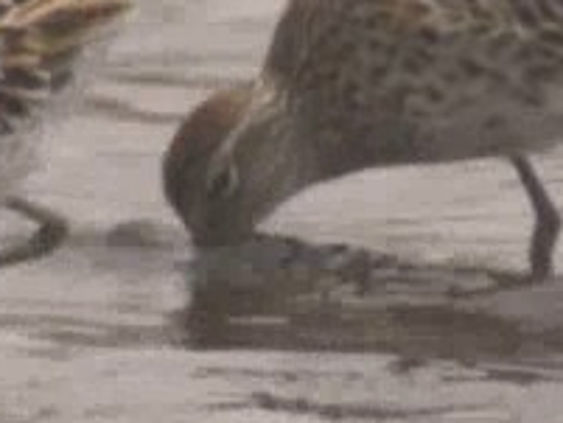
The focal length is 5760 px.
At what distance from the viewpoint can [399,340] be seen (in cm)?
1255

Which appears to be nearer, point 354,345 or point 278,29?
point 354,345

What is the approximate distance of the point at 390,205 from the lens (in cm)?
1462

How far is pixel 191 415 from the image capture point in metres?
11.6

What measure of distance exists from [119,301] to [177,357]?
2.49 feet

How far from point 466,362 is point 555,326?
1.53ft

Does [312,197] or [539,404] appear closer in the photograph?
[539,404]

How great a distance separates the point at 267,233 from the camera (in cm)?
1410

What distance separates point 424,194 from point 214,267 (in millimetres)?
1356

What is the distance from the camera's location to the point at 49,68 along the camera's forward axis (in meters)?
12.6

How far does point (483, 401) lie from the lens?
11.8 meters

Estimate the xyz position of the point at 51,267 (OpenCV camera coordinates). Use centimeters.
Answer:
(-53, 13, 1328)

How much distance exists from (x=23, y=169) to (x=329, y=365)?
2.73 ft

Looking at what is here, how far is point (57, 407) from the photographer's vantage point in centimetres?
1171

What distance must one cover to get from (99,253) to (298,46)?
1.25m

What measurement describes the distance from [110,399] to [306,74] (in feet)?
9.37

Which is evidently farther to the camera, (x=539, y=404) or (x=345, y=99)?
(x=345, y=99)

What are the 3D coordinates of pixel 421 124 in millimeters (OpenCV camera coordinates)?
(347, -215, 14285)

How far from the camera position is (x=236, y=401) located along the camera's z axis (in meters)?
11.8

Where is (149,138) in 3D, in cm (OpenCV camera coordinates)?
(-33, -19, 1466)

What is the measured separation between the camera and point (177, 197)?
45.4 ft
